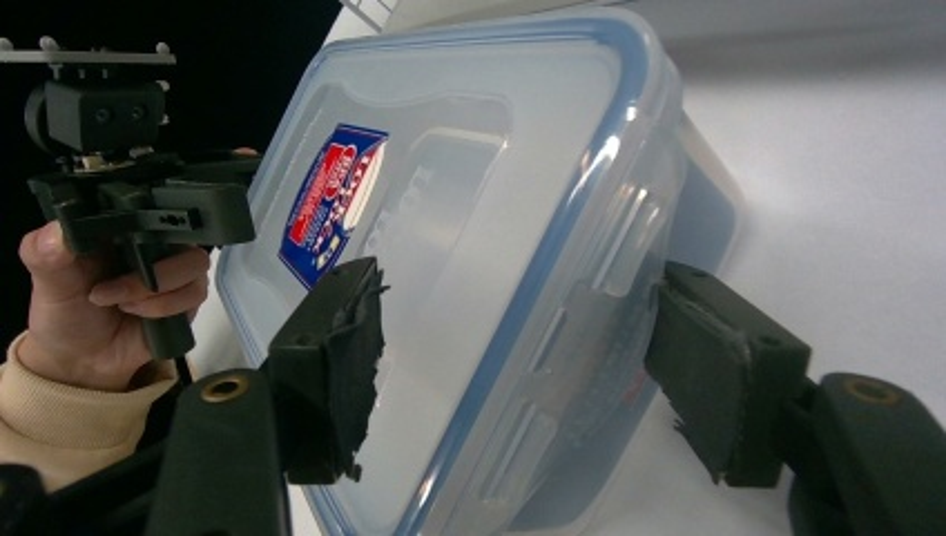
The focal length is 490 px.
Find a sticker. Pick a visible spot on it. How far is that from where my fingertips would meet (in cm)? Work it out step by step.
Where the fingertips would meet: at (510, 295), depth ≈ 11.2 cm
Sticker: at (333, 202), depth ≈ 15.4 cm
Ahead = object depth − fingertip depth = 15.4 − 11.2 = 4.2 cm
Right of the fingertips ≈ -5.3 cm
Down from the fingertips ≈ -2.7 cm
Distance = √(ahead² + right² + down²) = √(4.2² + (-5.3)² + (-2.7)²) = 7.3 cm
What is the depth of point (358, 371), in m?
0.076
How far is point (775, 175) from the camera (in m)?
0.134
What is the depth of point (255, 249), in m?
0.193
